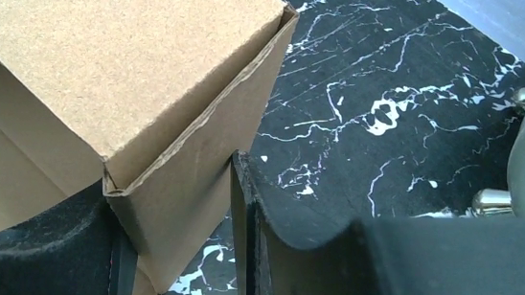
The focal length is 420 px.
Which thirds line could the box located at <99, 34> reach without crossing the centre of the frame: left or right?
1. left
2. right
-> 1
After a top-bottom mirror of this image, would the part of the box located at <99, 34> sit in the left or right half?
1. right
2. left
-> 2
